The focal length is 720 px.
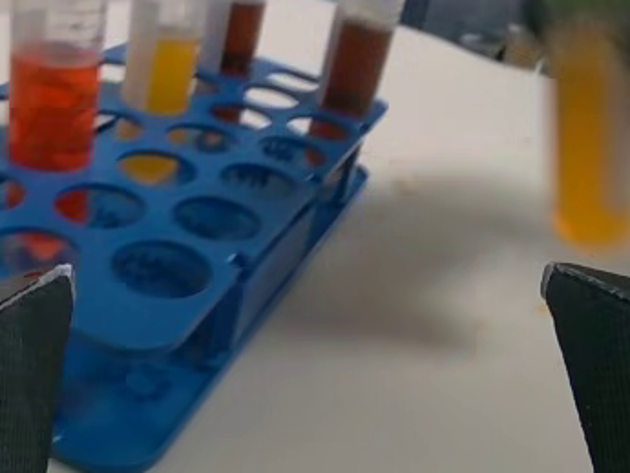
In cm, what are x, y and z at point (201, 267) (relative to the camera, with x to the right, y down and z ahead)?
(-3.2, 0.9, 20.3)

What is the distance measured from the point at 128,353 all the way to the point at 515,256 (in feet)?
0.760

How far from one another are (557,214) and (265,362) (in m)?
0.105

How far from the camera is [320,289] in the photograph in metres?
0.285

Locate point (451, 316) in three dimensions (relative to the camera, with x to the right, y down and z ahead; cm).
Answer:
(5.3, 3.1, 29.0)

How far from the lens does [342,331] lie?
10.46 inches

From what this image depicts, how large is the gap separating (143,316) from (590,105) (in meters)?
0.134

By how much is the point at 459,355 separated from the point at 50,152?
160 mm

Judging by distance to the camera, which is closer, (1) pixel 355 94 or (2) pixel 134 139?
(2) pixel 134 139

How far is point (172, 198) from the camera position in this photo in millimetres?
228

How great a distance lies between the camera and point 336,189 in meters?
0.342

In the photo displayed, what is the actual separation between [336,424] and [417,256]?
12.4 cm

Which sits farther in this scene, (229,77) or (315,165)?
(229,77)

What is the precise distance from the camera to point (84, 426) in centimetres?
19.1

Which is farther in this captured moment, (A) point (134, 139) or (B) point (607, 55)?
(A) point (134, 139)

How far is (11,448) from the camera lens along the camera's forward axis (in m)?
0.075

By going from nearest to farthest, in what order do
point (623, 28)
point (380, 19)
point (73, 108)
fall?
1. point (623, 28)
2. point (73, 108)
3. point (380, 19)

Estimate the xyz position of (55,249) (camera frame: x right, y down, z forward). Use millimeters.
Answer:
(-72, 4, 196)

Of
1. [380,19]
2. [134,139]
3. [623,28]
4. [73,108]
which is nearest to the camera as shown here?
[623,28]

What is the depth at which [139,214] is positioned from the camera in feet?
0.726

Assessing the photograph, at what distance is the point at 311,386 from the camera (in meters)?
0.234

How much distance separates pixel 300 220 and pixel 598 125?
101 mm

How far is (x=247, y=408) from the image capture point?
218mm
